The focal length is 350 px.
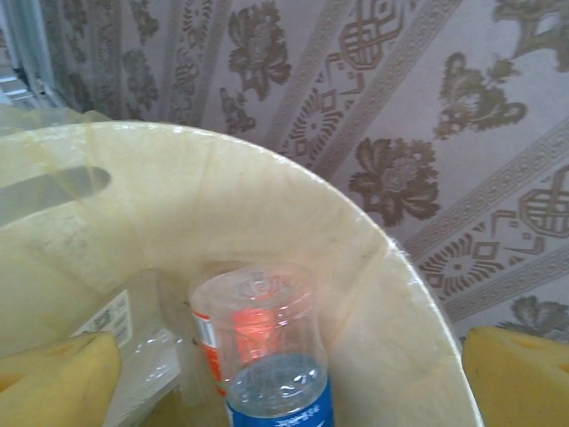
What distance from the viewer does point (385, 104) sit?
0.213 m

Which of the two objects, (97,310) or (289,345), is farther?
(97,310)

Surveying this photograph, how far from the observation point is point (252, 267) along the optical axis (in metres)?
0.263

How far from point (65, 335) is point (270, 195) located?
0.674 feet

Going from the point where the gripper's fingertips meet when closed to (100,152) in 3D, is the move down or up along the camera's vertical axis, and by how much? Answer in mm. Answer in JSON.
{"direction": "up", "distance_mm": 66}

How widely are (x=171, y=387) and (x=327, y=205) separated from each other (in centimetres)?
19.1

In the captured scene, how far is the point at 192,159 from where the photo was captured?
0.198 meters

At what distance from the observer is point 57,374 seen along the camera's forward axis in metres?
0.069

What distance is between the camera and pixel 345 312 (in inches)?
9.13

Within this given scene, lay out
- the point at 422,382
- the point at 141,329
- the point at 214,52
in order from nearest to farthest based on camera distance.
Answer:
the point at 422,382, the point at 141,329, the point at 214,52

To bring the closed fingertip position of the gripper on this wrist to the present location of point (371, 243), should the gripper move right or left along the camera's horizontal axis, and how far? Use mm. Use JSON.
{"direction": "right", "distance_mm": 46}

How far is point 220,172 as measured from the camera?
20.8 cm

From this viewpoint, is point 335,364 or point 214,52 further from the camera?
point 214,52

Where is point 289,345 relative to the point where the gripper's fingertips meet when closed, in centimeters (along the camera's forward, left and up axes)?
(14.7, 0.0, -5.6)

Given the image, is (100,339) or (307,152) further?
(307,152)

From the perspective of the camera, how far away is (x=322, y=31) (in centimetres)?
21.9

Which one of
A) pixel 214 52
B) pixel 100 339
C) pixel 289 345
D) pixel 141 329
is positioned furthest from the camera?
pixel 214 52

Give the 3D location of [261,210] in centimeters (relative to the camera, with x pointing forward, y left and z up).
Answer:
(22.8, 1.7, 0.2)

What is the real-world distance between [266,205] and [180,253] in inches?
3.58

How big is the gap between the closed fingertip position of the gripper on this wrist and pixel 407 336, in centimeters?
12.7

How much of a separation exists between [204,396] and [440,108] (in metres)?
0.268

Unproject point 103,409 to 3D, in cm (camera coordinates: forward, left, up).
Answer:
(8.6, 4.6, -4.9)

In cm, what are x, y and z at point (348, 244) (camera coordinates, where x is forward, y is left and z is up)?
(21.0, -3.7, -1.9)

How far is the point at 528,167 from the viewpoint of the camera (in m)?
0.179

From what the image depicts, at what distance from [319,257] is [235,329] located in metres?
0.076

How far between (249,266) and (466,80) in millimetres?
185

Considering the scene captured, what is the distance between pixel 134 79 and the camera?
39.8 centimetres
